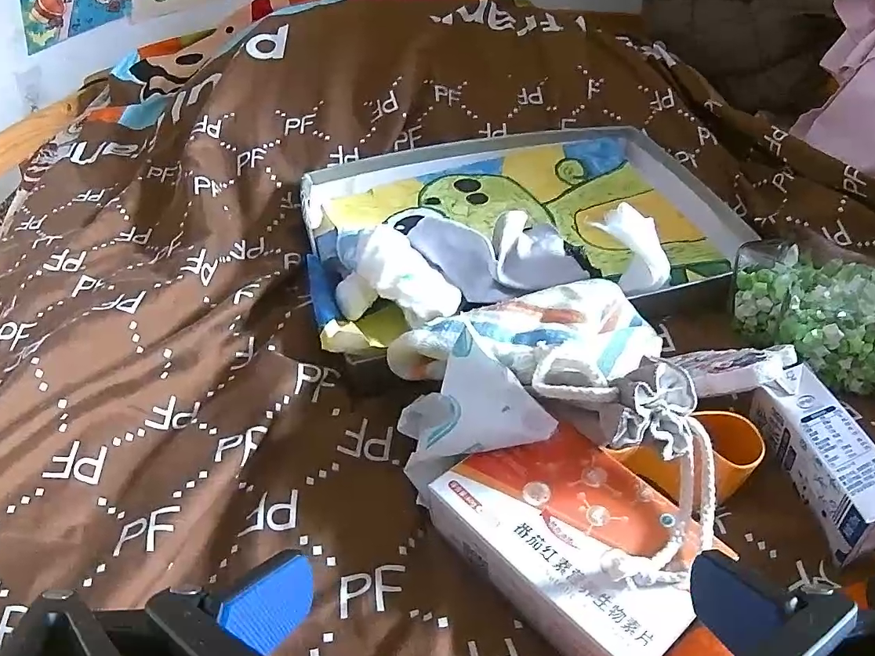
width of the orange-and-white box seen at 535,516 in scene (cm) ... 8.2
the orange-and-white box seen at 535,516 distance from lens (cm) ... 25.6
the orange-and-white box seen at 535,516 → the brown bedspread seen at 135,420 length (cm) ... 23.1
